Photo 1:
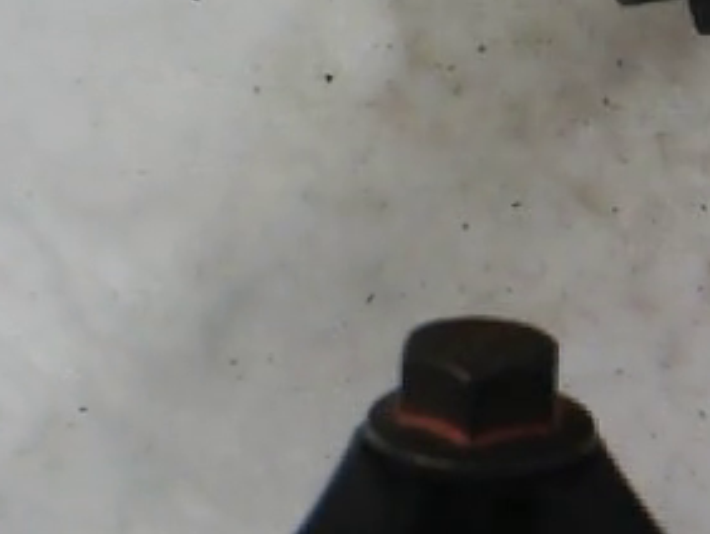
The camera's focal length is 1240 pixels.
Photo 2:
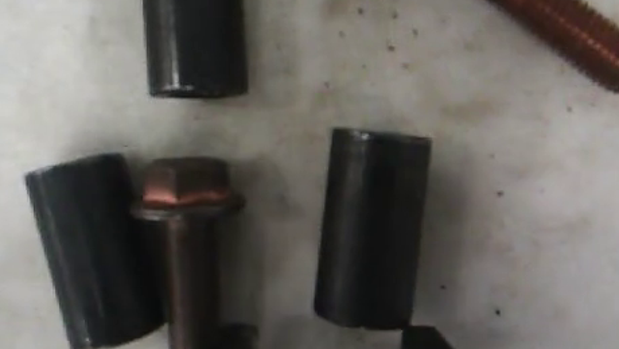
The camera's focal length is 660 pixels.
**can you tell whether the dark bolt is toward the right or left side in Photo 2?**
left

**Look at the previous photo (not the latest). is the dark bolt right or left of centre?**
right

